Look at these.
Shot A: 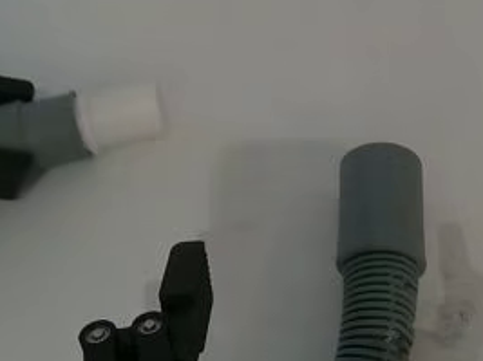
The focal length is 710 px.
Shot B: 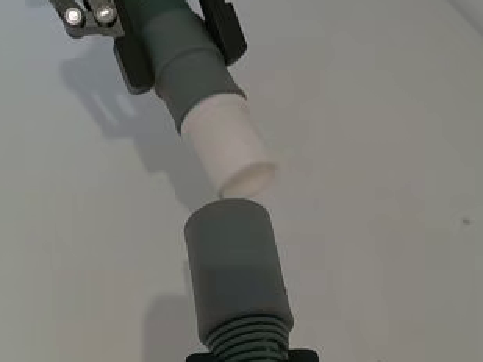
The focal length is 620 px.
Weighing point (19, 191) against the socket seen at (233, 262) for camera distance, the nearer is the socket seen at (233, 262).
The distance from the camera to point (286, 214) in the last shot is 0.318 metres.
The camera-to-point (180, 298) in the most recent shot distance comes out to 0.263 metres.
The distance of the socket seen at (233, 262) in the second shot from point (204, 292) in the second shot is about 0.011 metres.
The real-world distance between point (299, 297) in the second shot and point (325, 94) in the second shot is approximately 0.150 metres.
